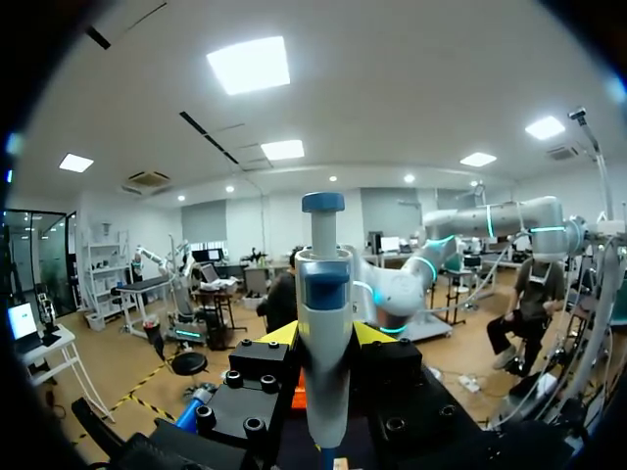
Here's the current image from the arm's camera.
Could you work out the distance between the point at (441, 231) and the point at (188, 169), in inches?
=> 150.8 inches
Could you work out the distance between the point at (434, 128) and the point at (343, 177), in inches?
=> 95.3 inches
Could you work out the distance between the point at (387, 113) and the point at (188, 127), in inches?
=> 91.7 inches
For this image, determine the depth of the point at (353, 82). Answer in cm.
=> 148.0 centimeters
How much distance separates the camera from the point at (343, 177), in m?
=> 4.401 meters
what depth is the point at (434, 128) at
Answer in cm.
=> 224.3 centimeters
